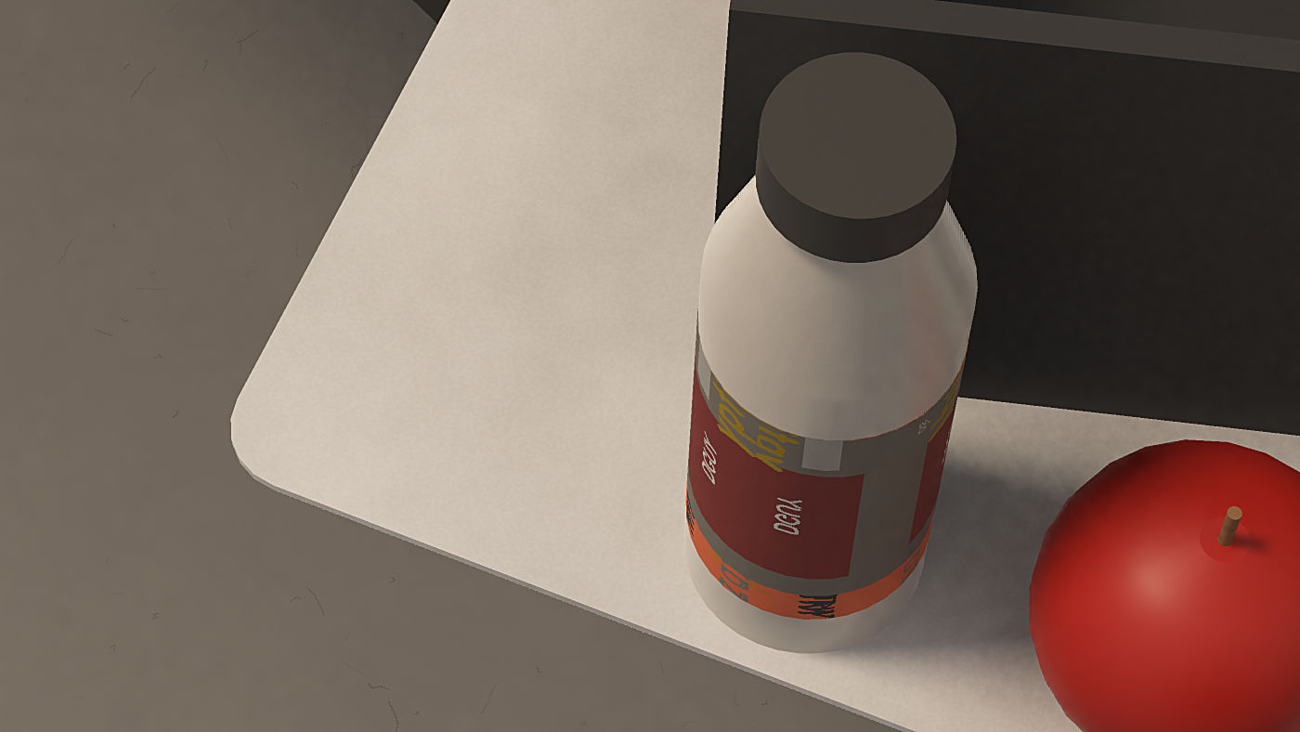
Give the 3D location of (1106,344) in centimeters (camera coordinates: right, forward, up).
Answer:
(8.4, 65.2, 0.4)

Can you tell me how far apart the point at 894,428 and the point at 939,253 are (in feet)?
0.12

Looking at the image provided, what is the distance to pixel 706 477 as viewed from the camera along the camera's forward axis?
2.012 feet

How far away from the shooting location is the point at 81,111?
1.51 meters

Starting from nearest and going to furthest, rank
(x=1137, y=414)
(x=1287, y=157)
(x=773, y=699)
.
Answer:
(x=1287, y=157), (x=1137, y=414), (x=773, y=699)

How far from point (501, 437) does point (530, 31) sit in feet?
0.30

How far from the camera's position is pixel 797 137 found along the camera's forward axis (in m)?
0.54

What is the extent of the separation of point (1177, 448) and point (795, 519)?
2.78 inches

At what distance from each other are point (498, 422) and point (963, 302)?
0.435 feet

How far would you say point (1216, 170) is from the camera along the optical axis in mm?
597

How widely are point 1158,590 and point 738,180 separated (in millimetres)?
101

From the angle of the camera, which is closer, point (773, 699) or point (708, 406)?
point (708, 406)

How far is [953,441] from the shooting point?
671 millimetres

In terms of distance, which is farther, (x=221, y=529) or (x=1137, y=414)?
(x=221, y=529)

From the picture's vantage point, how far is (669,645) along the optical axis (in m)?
1.39

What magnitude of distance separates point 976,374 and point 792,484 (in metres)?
0.09

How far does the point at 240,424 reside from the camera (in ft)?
2.20

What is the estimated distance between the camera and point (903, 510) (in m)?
0.61

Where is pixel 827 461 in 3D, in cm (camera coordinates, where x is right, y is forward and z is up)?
(2.9, 58.2, -1.6)

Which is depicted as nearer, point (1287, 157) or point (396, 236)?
point (1287, 157)

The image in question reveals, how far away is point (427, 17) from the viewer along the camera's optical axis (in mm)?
1535

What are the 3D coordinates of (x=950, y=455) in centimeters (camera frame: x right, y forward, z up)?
(5.7, 66.9, -1.7)

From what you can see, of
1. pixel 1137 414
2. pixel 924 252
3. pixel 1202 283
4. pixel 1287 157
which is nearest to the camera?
pixel 924 252
